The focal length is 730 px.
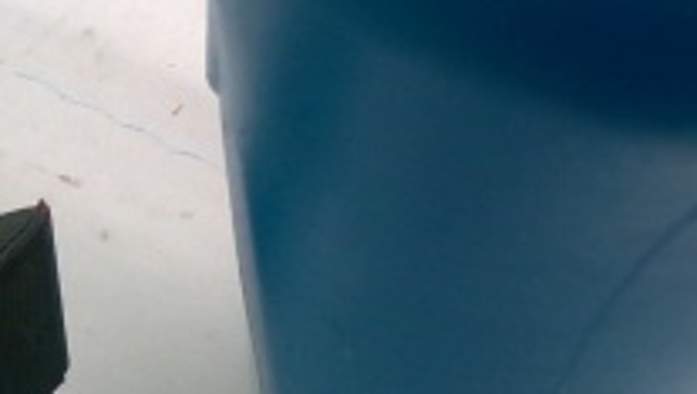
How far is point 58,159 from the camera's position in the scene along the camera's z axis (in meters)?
0.211

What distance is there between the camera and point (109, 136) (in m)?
0.218

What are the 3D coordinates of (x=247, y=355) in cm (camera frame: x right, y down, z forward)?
(-2.5, 3.9, 18.0)

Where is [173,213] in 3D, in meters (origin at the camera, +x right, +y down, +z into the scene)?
(-0.049, 0.005, 0.203)

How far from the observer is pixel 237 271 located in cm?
19.3

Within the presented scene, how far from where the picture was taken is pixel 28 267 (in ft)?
0.276

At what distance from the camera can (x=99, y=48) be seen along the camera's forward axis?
24.0 cm

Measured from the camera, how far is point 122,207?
20.3cm

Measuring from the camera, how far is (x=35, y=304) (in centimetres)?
8.6

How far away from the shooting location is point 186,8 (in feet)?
0.837

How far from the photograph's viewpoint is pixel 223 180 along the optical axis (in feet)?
0.695
